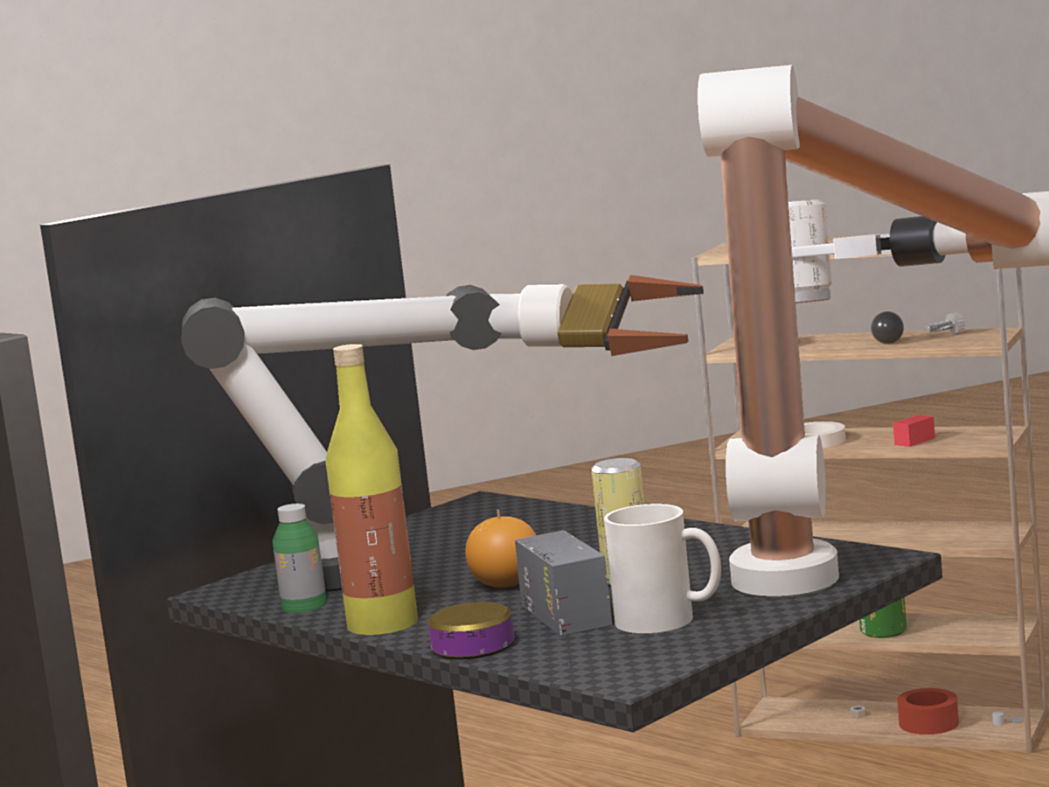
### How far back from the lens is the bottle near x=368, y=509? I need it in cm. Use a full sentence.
From the lens, the bottle near x=368, y=509 is about 205cm away.

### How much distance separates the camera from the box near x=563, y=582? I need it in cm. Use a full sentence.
The z-distance from the camera to the box near x=563, y=582 is 200cm.

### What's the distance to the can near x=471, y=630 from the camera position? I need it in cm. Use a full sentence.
From the lens, the can near x=471, y=630 is about 196cm away.

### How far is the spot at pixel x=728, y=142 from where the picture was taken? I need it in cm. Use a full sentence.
The camera is separated from the spot at pixel x=728, y=142 by 202cm.

